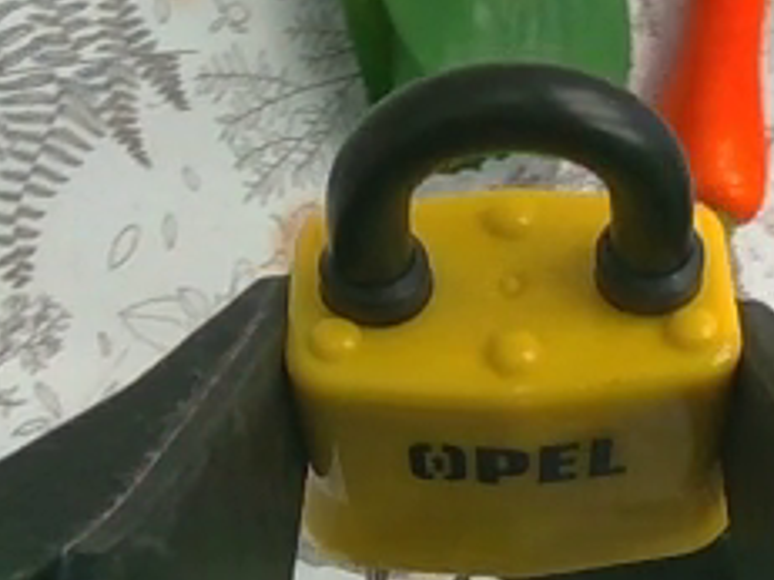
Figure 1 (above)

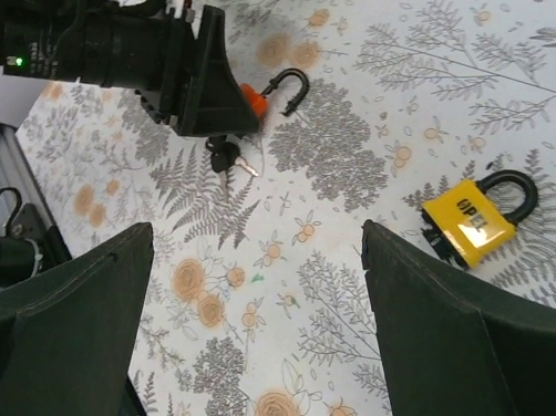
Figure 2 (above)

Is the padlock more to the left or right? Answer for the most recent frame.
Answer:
Right
